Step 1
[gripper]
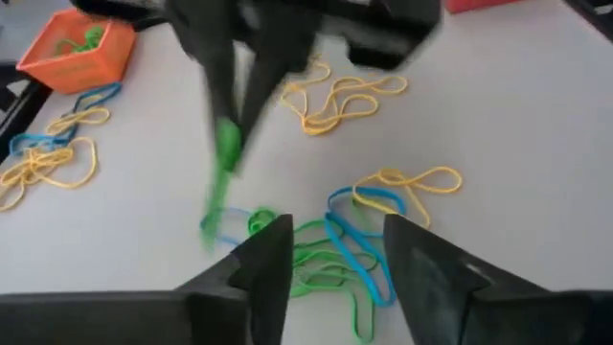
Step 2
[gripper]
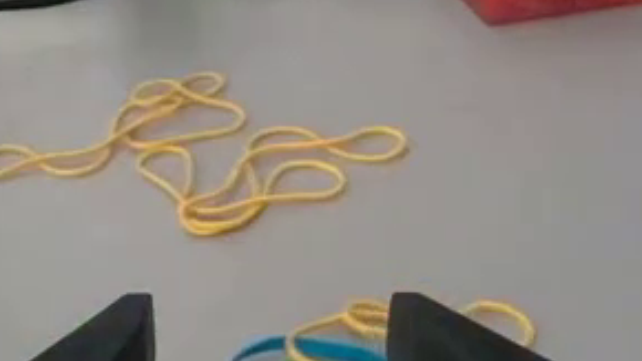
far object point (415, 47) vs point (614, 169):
point (415, 47)
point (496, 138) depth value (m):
0.394
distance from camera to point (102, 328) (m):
0.088
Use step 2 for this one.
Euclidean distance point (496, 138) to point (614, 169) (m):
0.057
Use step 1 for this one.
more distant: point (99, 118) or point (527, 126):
point (99, 118)
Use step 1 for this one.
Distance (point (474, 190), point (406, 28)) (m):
0.166
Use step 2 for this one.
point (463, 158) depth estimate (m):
0.380
